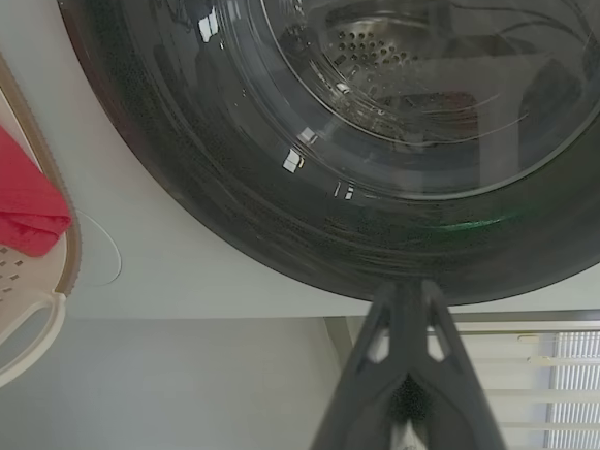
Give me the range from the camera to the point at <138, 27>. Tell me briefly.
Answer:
Looks like 36.1 cm.
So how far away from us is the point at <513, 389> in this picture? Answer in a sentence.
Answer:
The point at <513, 389> sits about 178.1 cm away.
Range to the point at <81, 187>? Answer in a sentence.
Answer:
It's roughly 49.8 cm from the lens.
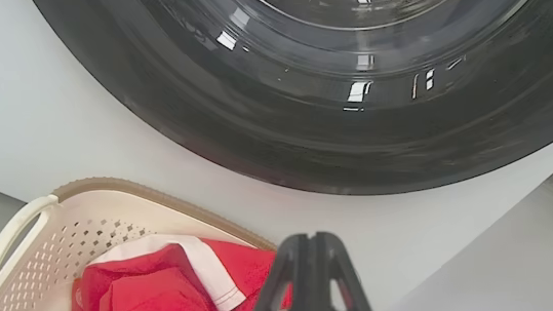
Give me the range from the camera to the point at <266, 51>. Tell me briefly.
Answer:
Looks like 40.5 cm.
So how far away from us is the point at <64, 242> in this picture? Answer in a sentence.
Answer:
The point at <64, 242> sits about 47.6 cm away.
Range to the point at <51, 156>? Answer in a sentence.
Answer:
It's roughly 49.9 cm from the lens.
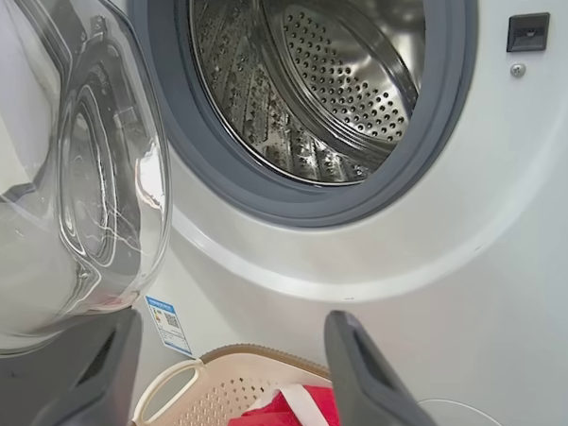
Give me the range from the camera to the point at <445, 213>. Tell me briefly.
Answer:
Looks like 39.3 cm.
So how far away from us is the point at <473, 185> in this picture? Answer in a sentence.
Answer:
The point at <473, 185> sits about 37.1 cm away.
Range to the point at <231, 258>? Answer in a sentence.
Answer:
It's roughly 55.3 cm from the lens.
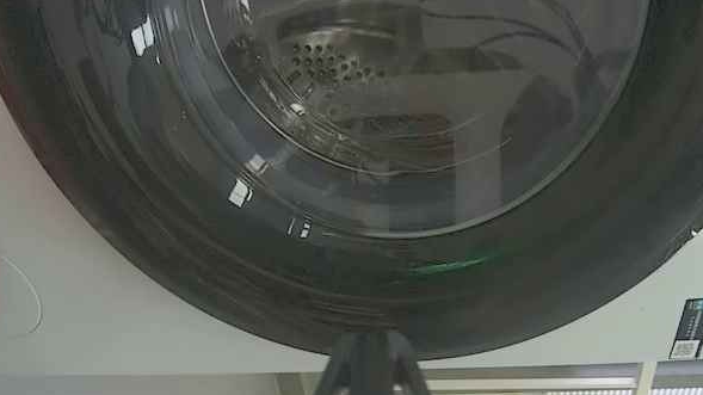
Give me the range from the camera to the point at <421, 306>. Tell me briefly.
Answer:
Looks like 41.5 cm.
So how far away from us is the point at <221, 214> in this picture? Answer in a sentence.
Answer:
The point at <221, 214> sits about 40.8 cm away.
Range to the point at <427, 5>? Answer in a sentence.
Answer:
It's roughly 38.0 cm from the lens.
